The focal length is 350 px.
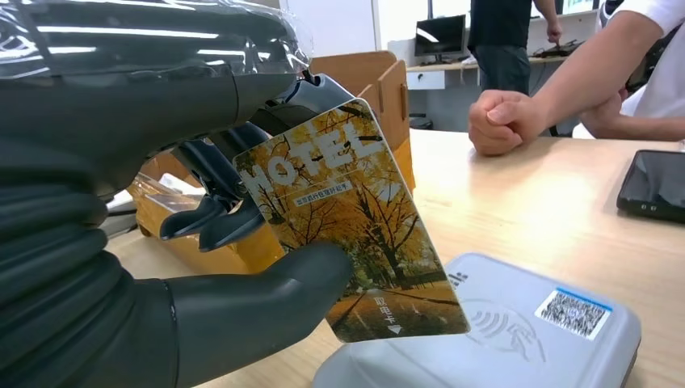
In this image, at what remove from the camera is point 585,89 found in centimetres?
44.7
